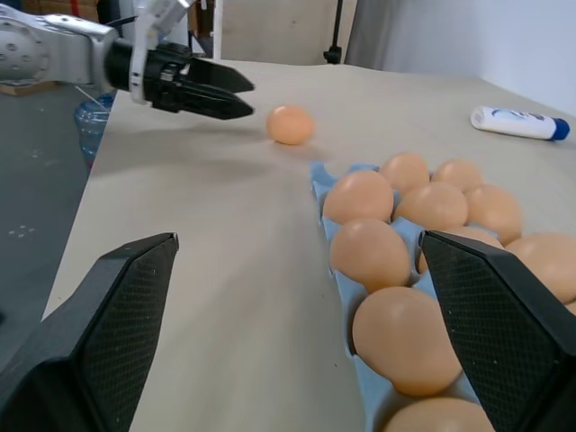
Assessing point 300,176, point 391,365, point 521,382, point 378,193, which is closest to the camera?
point 521,382

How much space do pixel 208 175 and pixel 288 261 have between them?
0.123 m

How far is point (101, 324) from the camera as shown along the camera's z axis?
0.060 m

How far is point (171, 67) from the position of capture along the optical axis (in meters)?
0.322

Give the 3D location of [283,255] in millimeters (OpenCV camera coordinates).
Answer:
(0, 28, 241)

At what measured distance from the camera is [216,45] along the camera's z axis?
1014 mm

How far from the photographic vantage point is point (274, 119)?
37.8cm

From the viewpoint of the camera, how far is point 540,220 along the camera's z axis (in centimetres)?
32.7

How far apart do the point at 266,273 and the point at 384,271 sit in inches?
2.98

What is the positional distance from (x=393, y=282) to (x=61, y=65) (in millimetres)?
330

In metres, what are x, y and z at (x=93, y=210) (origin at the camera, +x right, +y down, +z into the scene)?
(-0.138, -0.002, 0.257)

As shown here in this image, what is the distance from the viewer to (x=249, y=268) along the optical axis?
0.743 ft

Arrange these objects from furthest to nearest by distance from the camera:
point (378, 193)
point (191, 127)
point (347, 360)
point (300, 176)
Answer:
point (191, 127)
point (300, 176)
point (378, 193)
point (347, 360)

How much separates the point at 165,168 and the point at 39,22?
0.529ft

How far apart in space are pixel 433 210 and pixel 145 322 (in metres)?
0.200

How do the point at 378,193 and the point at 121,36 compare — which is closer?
the point at 378,193

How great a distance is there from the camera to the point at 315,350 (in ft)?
0.601

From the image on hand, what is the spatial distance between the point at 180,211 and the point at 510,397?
0.237m

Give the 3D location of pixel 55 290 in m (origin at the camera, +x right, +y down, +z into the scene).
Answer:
(-0.125, 0.042, 0.193)

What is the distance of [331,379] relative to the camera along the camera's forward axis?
0.171 m

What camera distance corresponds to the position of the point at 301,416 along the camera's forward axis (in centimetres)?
15.4

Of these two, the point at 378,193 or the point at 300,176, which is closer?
the point at 378,193

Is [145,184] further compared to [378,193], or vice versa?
[145,184]
